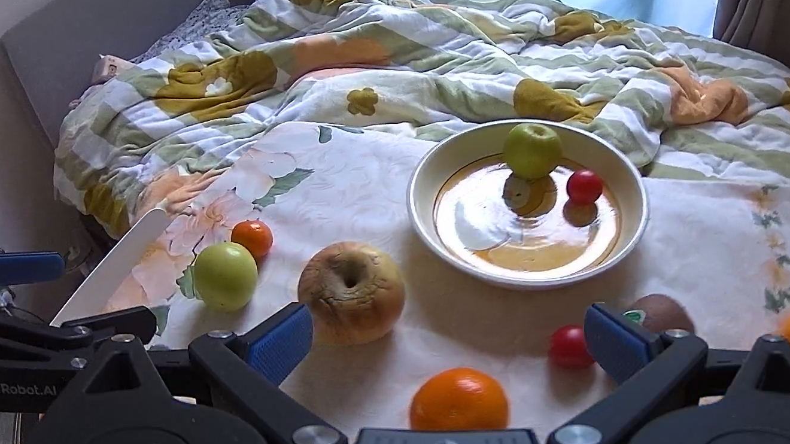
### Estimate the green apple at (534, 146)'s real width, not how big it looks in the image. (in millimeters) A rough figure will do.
Around 51mm

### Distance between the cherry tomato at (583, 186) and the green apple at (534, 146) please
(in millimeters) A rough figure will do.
Around 54mm

